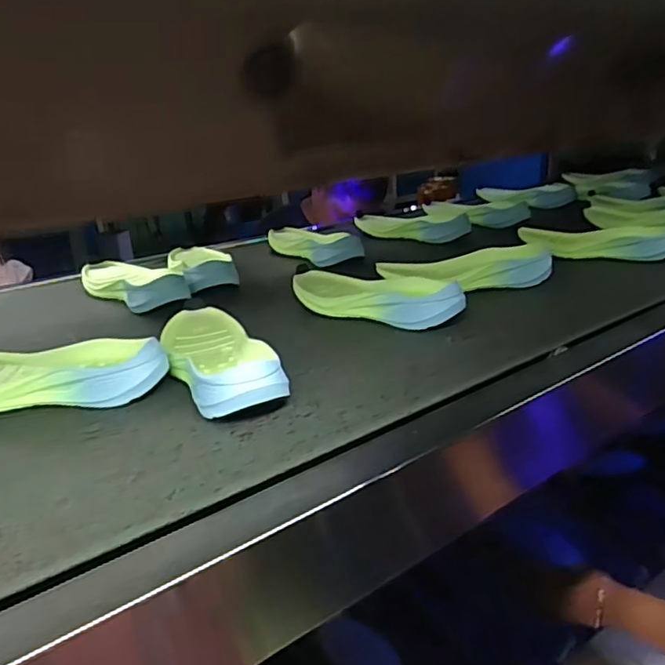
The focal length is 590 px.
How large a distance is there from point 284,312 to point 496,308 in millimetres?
271

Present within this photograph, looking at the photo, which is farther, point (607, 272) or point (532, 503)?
point (607, 272)

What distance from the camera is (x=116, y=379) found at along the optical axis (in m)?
0.550

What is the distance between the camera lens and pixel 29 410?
1.787 ft

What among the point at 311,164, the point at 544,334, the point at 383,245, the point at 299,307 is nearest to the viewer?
the point at 311,164

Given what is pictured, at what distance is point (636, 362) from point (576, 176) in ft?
2.813

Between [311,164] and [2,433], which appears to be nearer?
[311,164]

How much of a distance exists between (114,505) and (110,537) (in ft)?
0.131

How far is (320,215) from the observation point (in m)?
1.697

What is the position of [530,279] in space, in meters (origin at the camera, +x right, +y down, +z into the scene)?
(0.269, -0.072, 0.800)

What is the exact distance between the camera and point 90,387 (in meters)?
0.546

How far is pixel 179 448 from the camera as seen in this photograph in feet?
1.541

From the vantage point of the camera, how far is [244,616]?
2.401ft

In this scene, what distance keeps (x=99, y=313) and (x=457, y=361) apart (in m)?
0.498

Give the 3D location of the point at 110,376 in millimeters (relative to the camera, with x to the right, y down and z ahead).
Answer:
(-206, 41, 550)

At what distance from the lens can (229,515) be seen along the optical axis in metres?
0.381

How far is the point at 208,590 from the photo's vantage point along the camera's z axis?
2.410ft

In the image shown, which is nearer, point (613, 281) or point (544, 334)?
point (544, 334)

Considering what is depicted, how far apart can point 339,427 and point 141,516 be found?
6.63 inches

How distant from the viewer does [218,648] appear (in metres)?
0.713

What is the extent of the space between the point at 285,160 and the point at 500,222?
1.085m

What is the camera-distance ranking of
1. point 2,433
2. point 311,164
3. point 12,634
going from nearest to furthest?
point 311,164 → point 12,634 → point 2,433

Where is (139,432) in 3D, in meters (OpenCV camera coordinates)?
(-0.163, 0.085, 0.499)
